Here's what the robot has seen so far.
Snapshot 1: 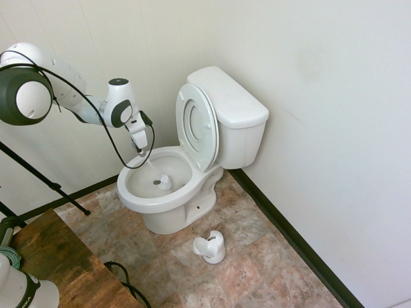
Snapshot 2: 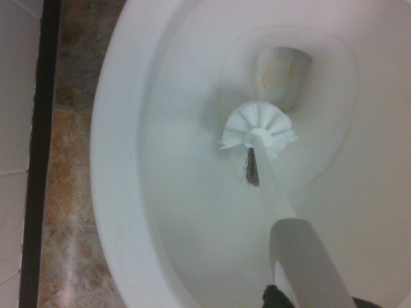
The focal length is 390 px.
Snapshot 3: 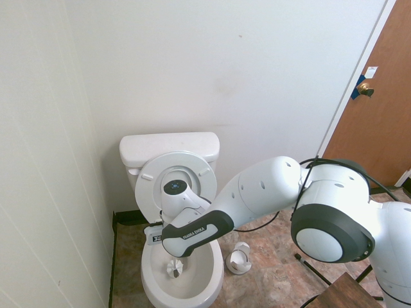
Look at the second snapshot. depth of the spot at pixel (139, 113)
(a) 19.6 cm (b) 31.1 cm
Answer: b
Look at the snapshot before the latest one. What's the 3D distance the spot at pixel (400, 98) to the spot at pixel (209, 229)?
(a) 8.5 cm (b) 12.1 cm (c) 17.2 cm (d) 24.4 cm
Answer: d
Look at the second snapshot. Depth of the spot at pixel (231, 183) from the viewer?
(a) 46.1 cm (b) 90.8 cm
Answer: a
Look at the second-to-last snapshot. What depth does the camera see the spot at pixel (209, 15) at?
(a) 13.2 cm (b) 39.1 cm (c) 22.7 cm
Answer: b
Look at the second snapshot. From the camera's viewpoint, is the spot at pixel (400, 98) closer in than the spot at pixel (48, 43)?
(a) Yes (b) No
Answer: a
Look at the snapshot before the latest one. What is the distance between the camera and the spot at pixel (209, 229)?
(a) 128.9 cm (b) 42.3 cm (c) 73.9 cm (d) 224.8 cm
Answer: b
